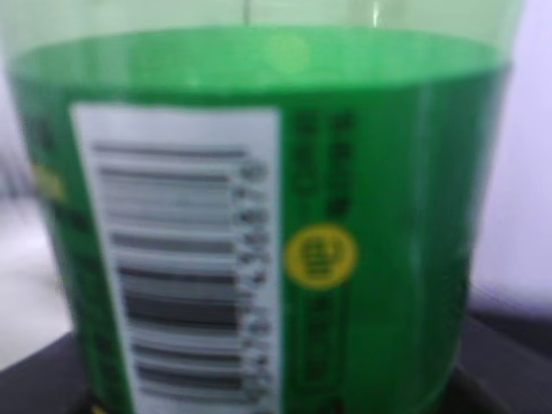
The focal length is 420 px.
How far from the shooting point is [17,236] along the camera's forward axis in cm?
34.2

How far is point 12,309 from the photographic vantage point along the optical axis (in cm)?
26.4

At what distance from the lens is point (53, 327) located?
24.9 centimetres

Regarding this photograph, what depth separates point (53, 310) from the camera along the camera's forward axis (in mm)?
262

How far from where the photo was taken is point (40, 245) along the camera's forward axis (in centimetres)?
32.9
